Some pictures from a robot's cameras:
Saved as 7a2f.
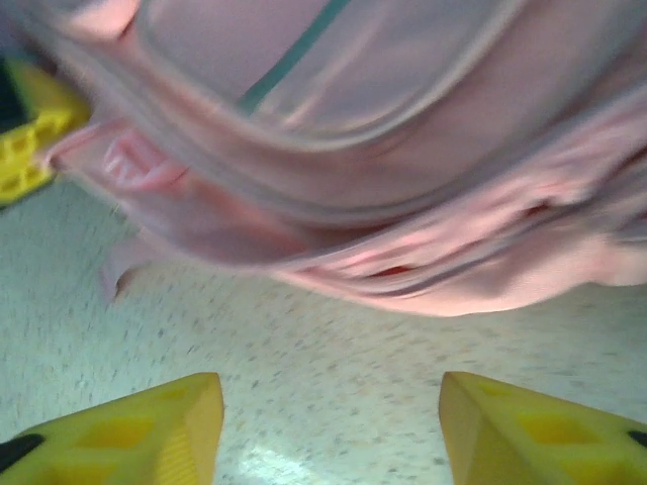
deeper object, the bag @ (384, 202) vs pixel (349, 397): pixel (349, 397)
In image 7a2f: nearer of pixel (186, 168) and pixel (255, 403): pixel (186, 168)
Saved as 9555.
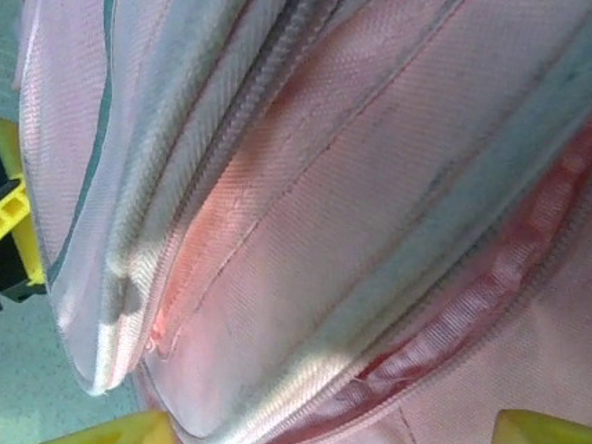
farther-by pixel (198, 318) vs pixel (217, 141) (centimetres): 4
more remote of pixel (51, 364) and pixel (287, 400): pixel (51, 364)
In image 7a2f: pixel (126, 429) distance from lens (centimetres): 7
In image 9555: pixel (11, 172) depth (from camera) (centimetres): 23
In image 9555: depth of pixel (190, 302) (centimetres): 14
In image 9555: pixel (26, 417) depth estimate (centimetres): 48
